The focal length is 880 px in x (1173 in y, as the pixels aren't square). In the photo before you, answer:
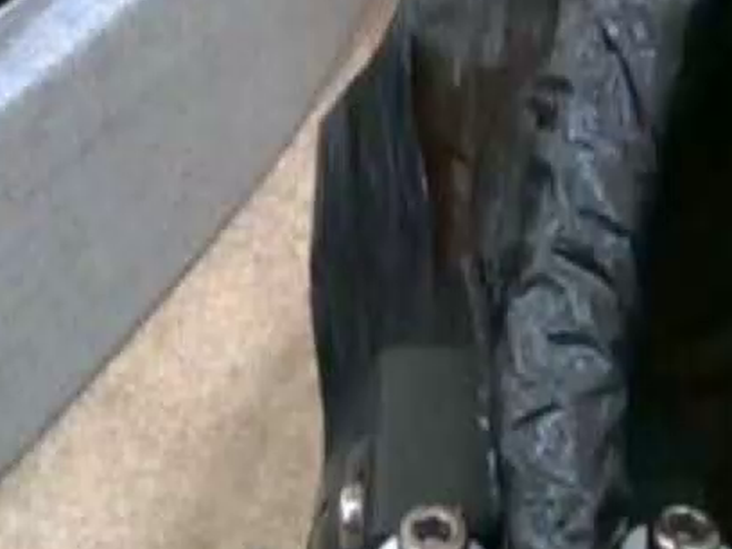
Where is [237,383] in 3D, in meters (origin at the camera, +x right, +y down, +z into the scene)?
(-0.082, 0.053, 0.576)

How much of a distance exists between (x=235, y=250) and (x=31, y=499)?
18.8cm

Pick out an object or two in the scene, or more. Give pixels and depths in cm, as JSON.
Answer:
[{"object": "crinkled black bag", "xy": [566, 153], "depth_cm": 11.2}]

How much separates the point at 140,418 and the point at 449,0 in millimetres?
457

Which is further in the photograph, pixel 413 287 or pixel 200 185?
pixel 200 185

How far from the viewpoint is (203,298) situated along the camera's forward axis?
0.615m

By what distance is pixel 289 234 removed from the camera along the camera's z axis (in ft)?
2.118

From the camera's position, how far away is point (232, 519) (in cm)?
52.2

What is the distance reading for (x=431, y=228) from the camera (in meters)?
0.142

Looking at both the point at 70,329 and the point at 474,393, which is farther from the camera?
the point at 70,329

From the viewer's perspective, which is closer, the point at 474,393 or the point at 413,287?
the point at 474,393

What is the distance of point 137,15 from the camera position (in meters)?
0.502

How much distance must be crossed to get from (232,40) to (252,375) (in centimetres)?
16.4

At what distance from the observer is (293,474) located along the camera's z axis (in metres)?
0.537

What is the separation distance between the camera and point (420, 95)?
149 mm

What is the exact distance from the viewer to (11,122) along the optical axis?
45.7cm

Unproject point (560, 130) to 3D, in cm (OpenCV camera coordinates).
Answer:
(2.5, -1.4, 11.3)
